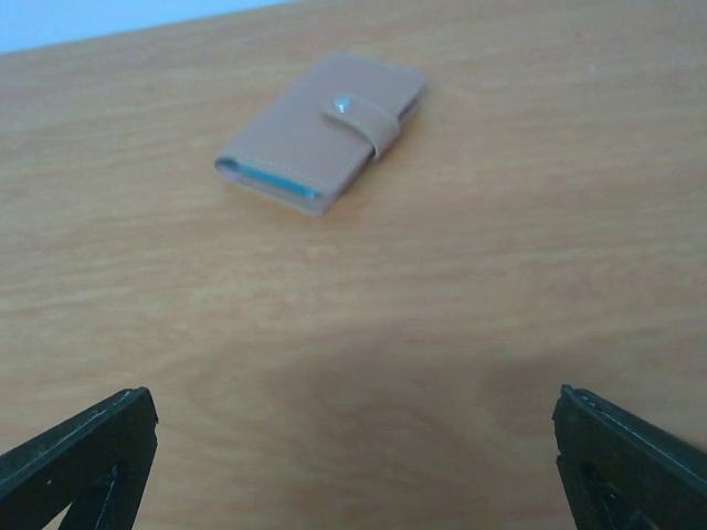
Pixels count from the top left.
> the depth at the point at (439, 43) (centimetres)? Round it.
around 31 centimetres
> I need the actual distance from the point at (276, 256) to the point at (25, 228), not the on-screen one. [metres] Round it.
around 0.16 metres
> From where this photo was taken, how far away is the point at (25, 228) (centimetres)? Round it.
around 25 centimetres
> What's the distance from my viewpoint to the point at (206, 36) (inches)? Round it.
around 15 inches
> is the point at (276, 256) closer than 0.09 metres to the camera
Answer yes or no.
no
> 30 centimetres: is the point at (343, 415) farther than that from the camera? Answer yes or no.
no
